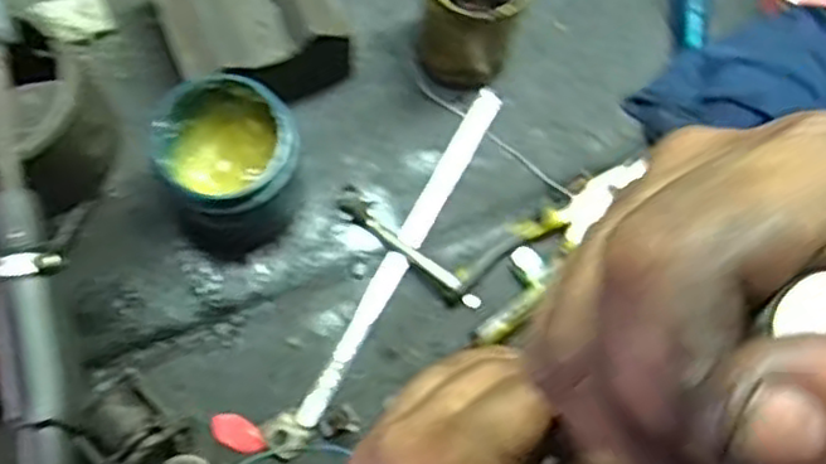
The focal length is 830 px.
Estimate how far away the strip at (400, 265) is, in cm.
61.4
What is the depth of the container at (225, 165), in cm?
57.6
